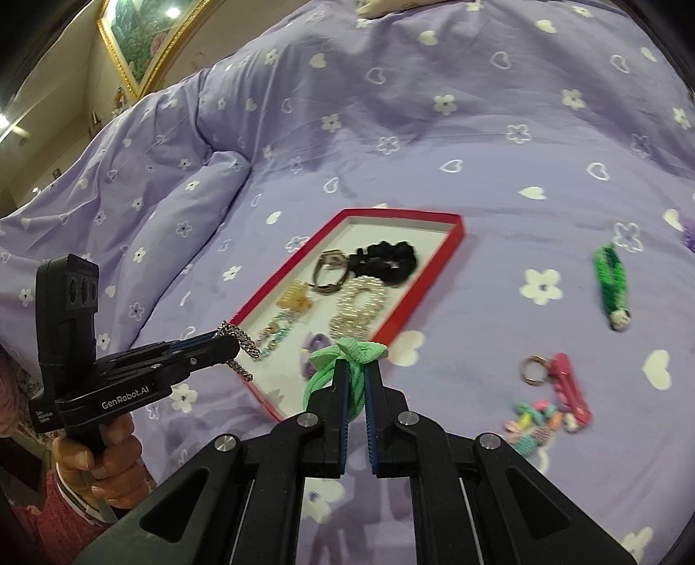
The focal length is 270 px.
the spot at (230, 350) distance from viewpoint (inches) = 7.2
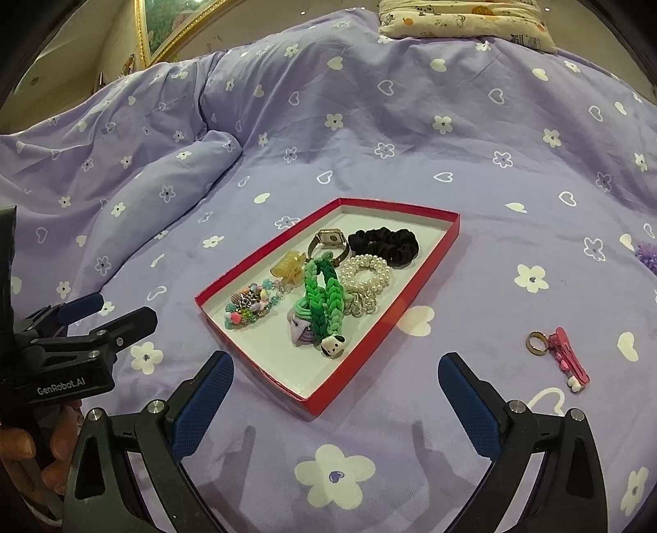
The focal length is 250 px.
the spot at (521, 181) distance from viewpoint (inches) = 13.1
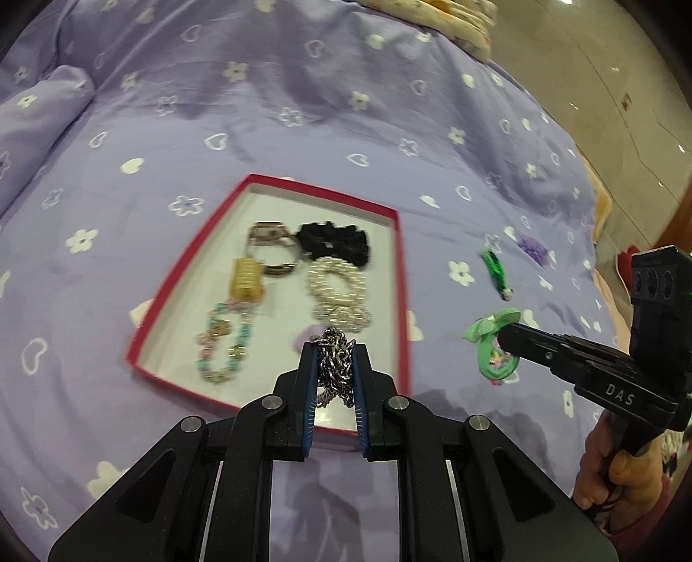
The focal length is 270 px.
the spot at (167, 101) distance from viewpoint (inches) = 12.8
